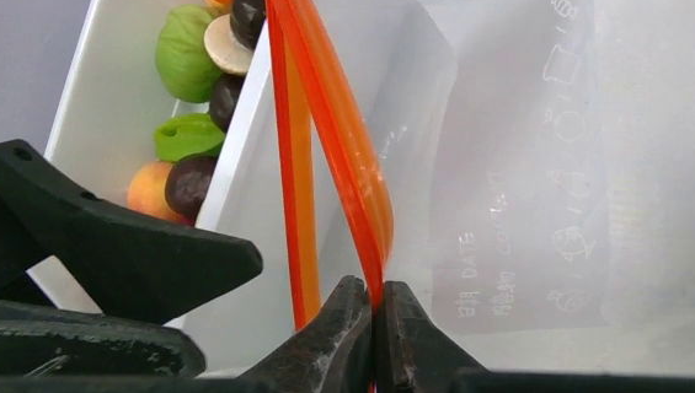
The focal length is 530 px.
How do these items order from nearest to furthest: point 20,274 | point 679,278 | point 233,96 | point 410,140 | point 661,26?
point 20,274 < point 679,278 < point 661,26 < point 410,140 < point 233,96

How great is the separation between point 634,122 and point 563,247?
9.2cm

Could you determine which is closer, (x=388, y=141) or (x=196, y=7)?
(x=388, y=141)

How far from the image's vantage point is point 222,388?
3.7 centimetres

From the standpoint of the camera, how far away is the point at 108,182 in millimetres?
600

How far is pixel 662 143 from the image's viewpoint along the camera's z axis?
317 mm

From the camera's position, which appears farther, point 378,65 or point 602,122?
point 378,65

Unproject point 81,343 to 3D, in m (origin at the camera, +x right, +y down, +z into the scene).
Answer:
(-0.075, 0.042, 0.153)

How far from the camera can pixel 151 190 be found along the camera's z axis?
0.569 metres

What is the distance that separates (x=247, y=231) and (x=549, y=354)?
0.741ft

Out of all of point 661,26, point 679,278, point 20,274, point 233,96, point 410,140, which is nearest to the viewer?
point 20,274

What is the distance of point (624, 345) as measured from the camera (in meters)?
0.312

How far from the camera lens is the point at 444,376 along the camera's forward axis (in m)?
0.082

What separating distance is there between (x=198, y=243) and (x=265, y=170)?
160mm

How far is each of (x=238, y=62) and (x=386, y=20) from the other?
0.547 feet

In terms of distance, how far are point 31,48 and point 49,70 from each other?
1.10 inches

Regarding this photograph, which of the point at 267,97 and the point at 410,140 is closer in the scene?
the point at 267,97

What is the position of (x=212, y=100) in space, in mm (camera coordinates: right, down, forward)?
(-133, -95, 543)

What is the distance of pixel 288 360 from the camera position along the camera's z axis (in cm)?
9.1

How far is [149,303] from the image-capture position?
23.1 cm

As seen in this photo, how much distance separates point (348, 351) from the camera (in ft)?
0.315

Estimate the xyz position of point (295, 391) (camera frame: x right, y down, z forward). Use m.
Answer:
(-0.007, 0.028, 0.075)

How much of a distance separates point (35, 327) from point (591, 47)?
0.354 m
